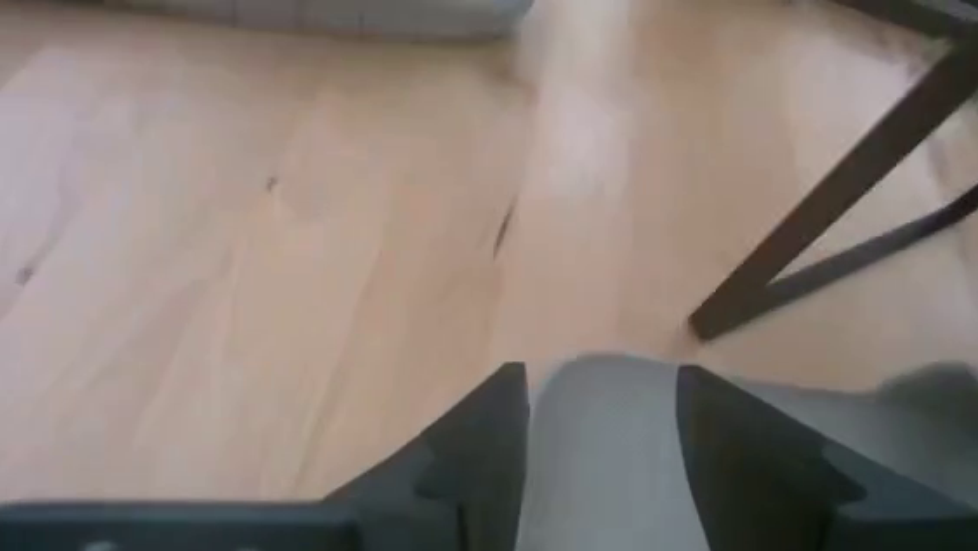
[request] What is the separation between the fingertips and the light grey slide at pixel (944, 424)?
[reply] 141 millimeters
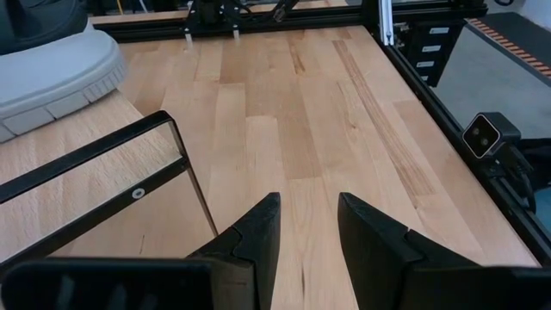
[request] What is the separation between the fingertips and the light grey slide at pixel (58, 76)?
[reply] 210 millimeters
